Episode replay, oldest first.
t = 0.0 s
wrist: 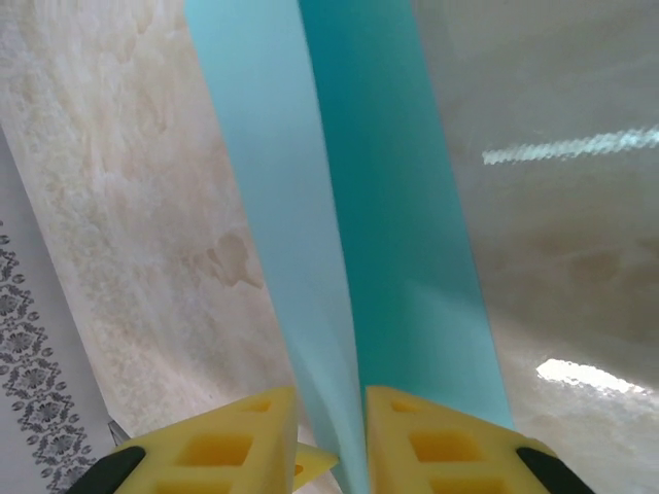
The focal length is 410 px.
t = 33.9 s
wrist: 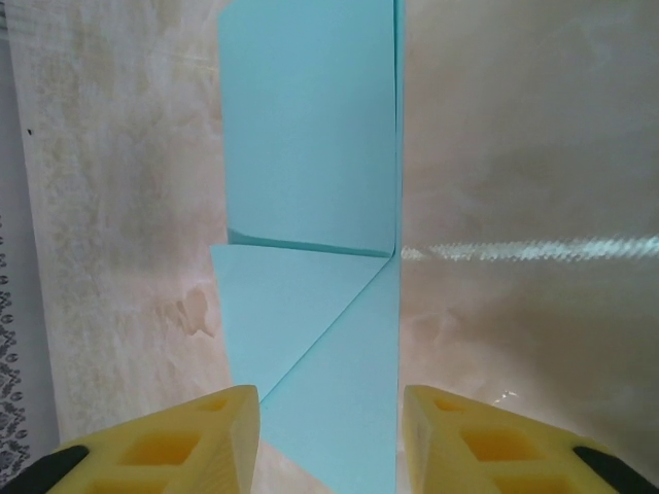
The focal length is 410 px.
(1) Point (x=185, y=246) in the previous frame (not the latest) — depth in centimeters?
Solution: 23.0
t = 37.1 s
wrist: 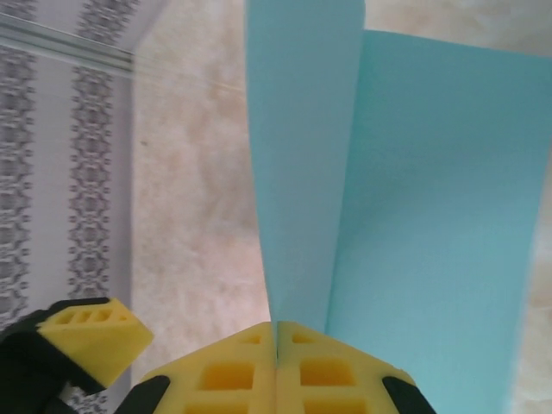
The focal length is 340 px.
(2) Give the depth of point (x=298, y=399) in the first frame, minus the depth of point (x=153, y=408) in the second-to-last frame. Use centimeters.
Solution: -10.5
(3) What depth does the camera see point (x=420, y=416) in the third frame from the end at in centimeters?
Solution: 7.3
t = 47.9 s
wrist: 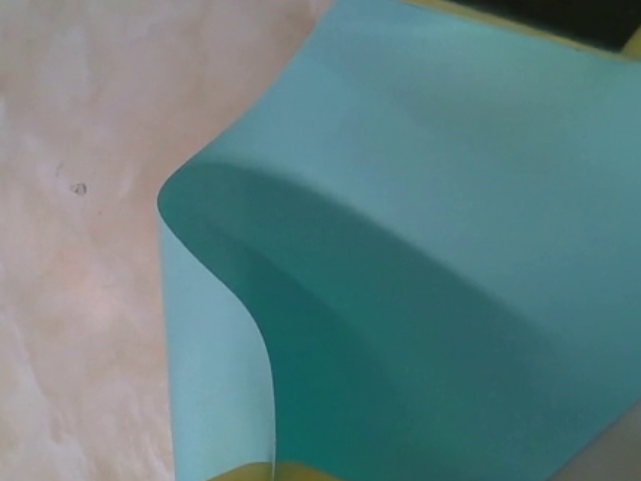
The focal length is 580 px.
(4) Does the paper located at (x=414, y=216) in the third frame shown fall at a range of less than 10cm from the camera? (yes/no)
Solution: no
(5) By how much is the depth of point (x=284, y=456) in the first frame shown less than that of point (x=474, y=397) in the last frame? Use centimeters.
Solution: 3.4
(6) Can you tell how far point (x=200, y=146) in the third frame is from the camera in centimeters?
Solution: 44.1
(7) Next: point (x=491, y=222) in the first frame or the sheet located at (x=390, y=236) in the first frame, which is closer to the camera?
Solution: point (x=491, y=222) in the first frame
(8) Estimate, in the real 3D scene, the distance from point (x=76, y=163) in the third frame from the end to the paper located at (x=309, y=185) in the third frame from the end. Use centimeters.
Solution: 33.4
